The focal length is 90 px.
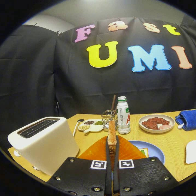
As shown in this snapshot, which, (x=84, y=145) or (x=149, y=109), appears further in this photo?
(x=149, y=109)

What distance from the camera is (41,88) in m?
0.829

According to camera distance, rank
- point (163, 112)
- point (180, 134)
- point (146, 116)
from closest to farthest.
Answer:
point (180, 134) → point (146, 116) → point (163, 112)

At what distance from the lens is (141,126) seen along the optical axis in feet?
1.255

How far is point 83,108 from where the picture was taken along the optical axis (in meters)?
0.882

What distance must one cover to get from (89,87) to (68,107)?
354mm

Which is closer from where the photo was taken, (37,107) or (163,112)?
(163,112)

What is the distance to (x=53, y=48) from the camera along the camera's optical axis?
0.890m

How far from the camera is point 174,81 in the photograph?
541 mm

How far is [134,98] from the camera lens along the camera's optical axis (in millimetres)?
705

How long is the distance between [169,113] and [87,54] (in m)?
0.975

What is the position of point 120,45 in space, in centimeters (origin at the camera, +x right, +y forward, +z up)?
(19.1, 69.5, 57.6)

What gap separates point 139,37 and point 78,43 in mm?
678

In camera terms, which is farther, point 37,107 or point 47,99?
point 47,99

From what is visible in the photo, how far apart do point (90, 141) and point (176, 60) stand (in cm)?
97.0

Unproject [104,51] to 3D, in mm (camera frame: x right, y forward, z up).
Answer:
(46, 761, 520)

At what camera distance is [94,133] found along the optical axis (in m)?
0.436

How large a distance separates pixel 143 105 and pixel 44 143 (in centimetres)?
73.5

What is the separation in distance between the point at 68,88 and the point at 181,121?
39.56 inches

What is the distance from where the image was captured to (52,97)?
950mm

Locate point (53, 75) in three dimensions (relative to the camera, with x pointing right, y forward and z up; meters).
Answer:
(-0.554, 0.968, 0.314)

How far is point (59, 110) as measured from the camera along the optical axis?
1017 millimetres

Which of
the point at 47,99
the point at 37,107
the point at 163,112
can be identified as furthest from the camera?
the point at 47,99
